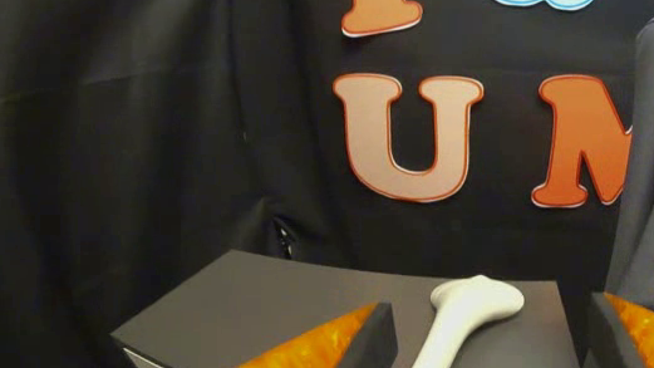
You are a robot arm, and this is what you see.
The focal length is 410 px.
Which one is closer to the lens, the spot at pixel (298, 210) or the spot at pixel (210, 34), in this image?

the spot at pixel (210, 34)

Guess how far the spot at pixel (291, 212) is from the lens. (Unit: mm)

1094 mm

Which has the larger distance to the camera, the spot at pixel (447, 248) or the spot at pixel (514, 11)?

the spot at pixel (447, 248)

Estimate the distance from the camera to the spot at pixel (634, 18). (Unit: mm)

595 mm

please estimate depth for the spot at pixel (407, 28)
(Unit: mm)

834 mm

